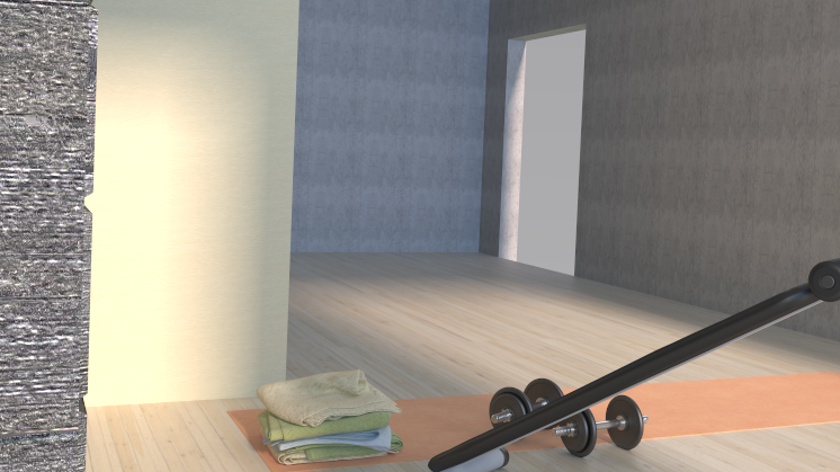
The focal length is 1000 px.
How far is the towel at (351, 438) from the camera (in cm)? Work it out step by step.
Opposite edges: (273, 446), (390, 429)
Actual size: about 37.0 cm
Size in pixels = sqrt((390 - 273)^2 + (446 - 429)^2) = 118 px
Distance from the camera = focal length * actual size / size in pixels = 1000 * 37.0 / 118 = 313.6 cm
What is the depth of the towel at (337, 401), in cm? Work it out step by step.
Opposite edges: (256, 390), (400, 410)
Actual size: about 45.3 cm
Size in pixels = sqrt((400 - 256)^2 + (410 - 390)^2) = 145 px
Distance from the camera = focal length * actual size / size in pixels = 1000 * 45.3 / 145 = 312.4 cm
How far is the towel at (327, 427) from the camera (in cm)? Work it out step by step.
Opposite edges: (259, 421), (388, 424)
Actual size: about 40.1 cm
Size in pixels = sqrt((388 - 259)^2 + (424 - 421)^2) = 129 px
Distance from the camera = focal length * actual size / size in pixels = 1000 * 40.1 / 129 = 310.9 cm
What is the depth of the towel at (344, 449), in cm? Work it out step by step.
Opposite edges: (273, 454), (402, 442)
Actual size: about 40.8 cm
Size in pixels = sqrt((402 - 273)^2 + (454 - 442)^2) = 130 px
Distance from the camera = focal length * actual size / size in pixels = 1000 * 40.8 / 130 = 313.8 cm
